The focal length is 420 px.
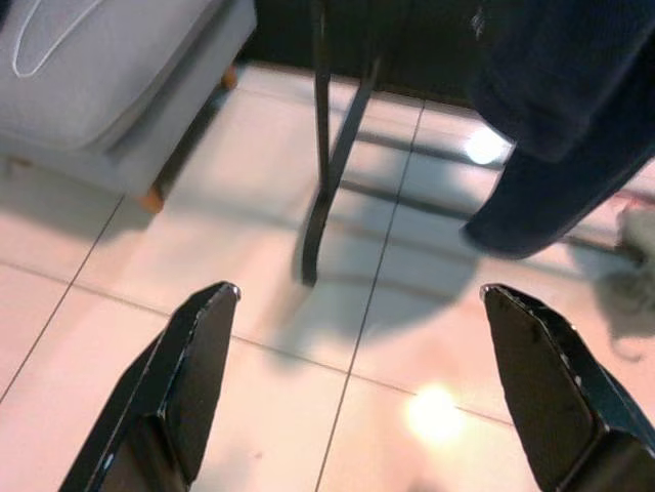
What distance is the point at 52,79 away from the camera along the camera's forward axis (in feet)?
1.819

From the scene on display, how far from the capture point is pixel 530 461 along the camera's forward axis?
3.32 inches

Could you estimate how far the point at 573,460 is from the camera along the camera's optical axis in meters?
0.070

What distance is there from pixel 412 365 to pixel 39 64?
0.716m

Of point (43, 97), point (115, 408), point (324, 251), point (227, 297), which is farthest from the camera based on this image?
point (324, 251)

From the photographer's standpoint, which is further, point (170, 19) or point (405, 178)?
point (405, 178)

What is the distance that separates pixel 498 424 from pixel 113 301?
0.704 m

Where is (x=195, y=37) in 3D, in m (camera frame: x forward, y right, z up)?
(0.641, -0.210, 0.323)

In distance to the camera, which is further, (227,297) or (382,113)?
(382,113)

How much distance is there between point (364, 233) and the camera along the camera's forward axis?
2.646 feet

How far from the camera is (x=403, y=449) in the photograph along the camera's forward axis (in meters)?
0.650

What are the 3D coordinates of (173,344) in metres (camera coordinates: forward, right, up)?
(0.078, -0.030, -0.019)

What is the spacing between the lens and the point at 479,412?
0.671 metres

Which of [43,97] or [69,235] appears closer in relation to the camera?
[43,97]

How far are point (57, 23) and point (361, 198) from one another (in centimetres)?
56.5

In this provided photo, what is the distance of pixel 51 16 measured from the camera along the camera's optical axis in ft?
1.991

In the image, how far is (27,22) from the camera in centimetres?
58.6

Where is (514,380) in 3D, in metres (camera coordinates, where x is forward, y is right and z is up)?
(0.095, 0.042, -0.031)

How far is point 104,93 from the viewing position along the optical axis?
0.556 m

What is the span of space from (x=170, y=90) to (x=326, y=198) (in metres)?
0.314

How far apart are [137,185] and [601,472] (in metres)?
0.719

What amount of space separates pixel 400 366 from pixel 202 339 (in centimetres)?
66.1

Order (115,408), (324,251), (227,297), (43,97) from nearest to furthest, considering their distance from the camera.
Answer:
(115,408)
(227,297)
(43,97)
(324,251)
